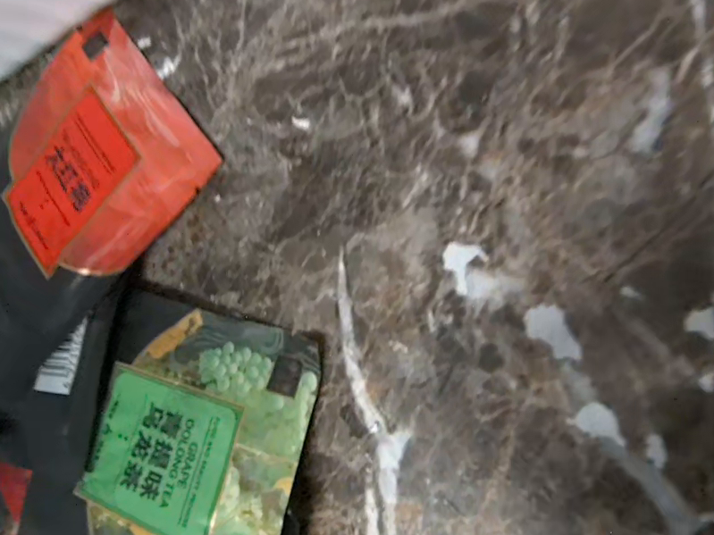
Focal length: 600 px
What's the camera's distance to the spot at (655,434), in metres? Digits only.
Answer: 0.118
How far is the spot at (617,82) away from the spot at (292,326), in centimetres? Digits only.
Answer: 9.7
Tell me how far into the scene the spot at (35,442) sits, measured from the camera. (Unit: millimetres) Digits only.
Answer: 188
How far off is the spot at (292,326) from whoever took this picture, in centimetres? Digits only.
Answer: 16.6
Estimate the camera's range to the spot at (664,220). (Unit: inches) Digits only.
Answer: 4.6
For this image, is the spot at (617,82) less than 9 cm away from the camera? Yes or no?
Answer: No.
